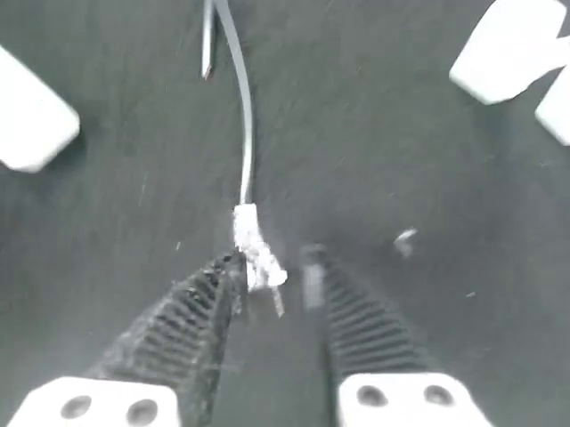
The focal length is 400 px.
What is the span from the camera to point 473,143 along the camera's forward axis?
20.9 cm

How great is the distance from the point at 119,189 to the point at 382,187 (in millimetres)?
123

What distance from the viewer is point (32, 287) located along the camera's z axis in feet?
0.569

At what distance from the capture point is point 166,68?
179mm

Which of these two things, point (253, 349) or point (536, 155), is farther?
point (536, 155)

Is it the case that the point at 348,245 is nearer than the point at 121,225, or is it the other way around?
the point at 121,225

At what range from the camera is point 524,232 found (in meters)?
0.217

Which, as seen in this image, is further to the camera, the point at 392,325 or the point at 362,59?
the point at 362,59

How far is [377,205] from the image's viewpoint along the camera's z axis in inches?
7.91

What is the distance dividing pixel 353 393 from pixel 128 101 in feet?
0.500

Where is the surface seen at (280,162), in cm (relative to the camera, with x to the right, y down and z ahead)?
(0.0, -2.2, 19.1)

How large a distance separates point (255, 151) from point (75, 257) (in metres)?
0.091

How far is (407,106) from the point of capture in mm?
201

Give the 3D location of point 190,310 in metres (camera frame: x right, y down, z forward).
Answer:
(-0.022, 0.026, 0.101)

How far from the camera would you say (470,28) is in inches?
8.08

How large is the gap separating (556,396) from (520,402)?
0.93 inches

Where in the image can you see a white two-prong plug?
(255, 258)

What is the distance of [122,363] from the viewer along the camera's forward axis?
83mm
